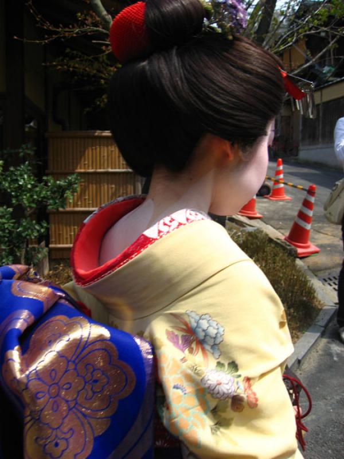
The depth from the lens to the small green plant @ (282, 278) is 16 ft.
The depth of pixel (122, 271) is 8 ft.
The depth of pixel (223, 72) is 8 ft.
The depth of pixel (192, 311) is 7 ft.
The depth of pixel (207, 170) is 8 ft.
